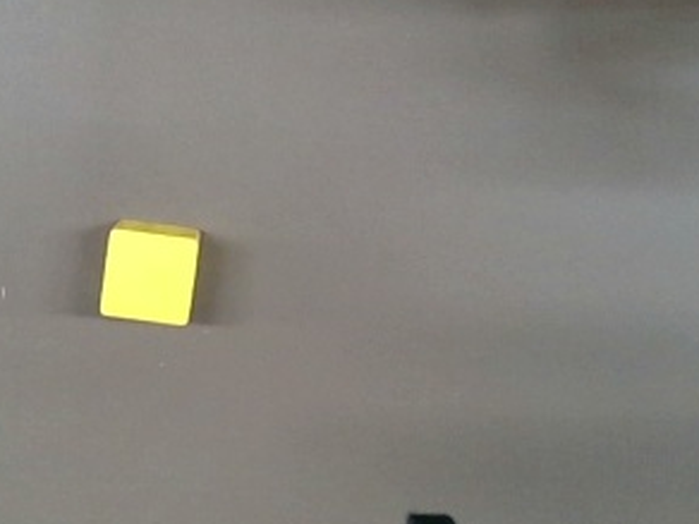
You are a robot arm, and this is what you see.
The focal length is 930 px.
The distance from the camera to pixel column 614, row 116 is 58 cm.
Pixel column 341, row 118 is at a depth of 56 cm.
The picture puts pixel column 625, row 446 at a depth of 61 cm.
Pixel column 448, row 307 appears at a camera distance of 58 cm.
The camera sees pixel column 104, row 465 at a depth of 57 cm.
The picture puts pixel column 185, row 362 at a depth of 56 cm.
The depth of pixel column 27, row 34 is 52 cm.
